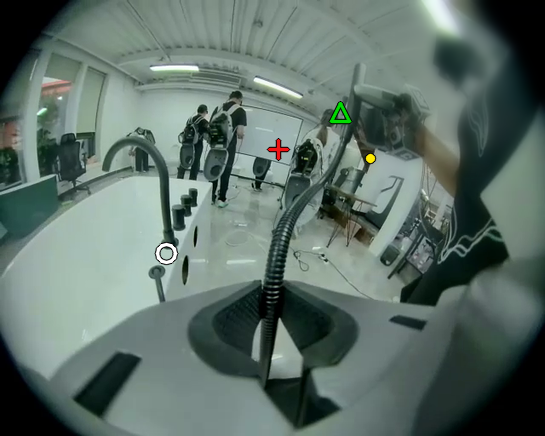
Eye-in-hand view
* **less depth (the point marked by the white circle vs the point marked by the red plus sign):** point marked by the white circle
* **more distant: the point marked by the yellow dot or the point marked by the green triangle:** point marked by the yellow dot
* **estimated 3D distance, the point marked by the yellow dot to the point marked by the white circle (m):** 5.2
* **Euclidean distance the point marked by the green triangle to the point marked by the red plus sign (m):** 2.4
